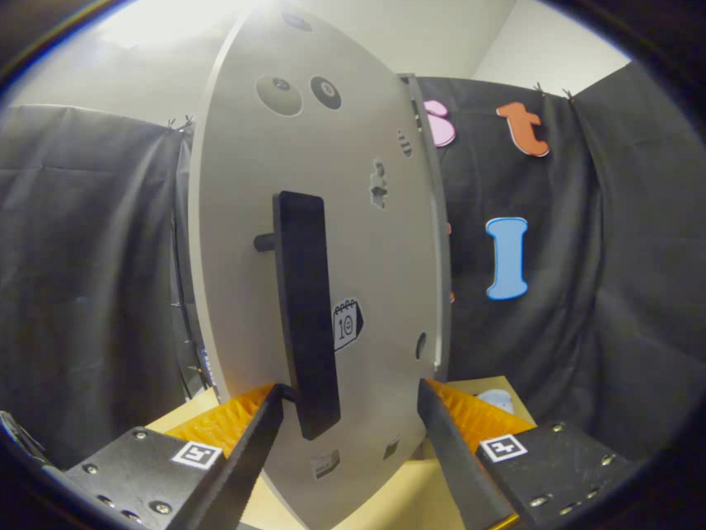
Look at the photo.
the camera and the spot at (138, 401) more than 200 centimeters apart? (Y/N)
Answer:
N
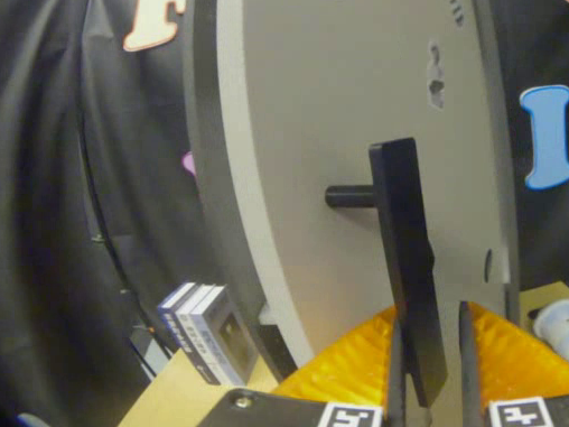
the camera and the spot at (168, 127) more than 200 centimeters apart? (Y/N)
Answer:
N
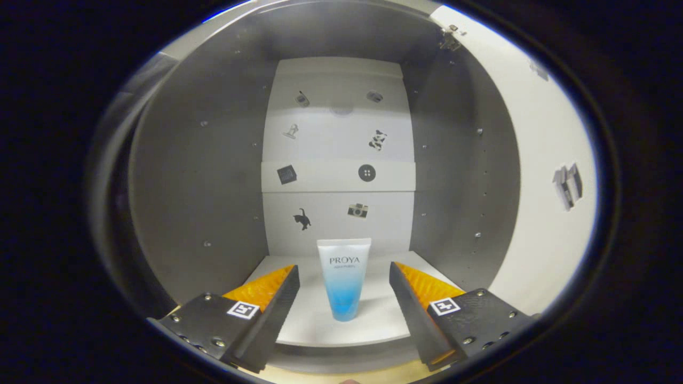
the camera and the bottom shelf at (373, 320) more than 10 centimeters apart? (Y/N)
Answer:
Y
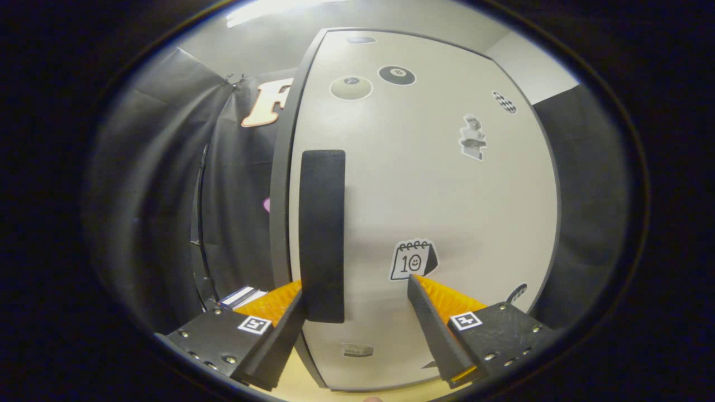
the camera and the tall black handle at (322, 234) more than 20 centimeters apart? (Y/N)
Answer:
N
